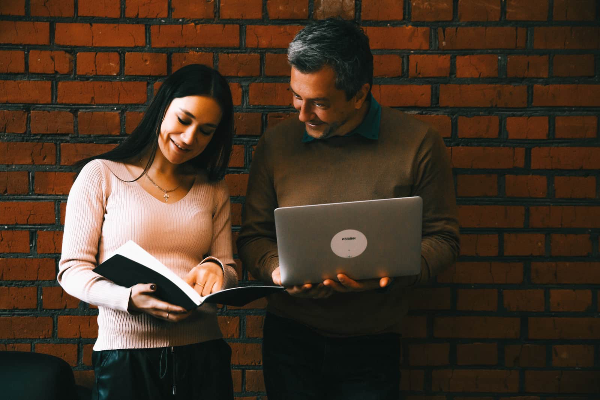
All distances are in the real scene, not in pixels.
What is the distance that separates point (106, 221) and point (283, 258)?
542mm

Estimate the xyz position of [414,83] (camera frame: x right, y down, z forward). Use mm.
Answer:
(449, -457, 1807)

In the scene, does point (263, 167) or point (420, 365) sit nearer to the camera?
point (263, 167)

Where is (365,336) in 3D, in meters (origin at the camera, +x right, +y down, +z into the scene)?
(0.21, 0.43, 1.45)

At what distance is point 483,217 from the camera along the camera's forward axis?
1.83 meters

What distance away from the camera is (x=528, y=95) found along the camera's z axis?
5.93 ft

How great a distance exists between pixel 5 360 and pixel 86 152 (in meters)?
0.78

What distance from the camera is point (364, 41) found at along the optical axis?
1471 millimetres

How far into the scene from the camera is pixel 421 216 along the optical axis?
1.21 metres

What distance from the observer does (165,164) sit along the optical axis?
1.48 metres

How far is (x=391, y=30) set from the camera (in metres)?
1.79

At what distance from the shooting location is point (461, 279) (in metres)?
1.85

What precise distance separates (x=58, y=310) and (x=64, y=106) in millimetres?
799

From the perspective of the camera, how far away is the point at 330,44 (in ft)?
4.56

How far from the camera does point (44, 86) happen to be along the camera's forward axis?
1.78 meters

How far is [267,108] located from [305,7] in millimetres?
415

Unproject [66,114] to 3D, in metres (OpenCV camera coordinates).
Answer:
(-0.90, -0.33, 1.78)

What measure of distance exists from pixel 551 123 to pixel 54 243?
78.8 inches

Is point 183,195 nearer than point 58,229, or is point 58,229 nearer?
point 183,195

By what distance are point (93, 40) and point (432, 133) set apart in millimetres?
1311

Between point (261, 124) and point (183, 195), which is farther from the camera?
point (261, 124)
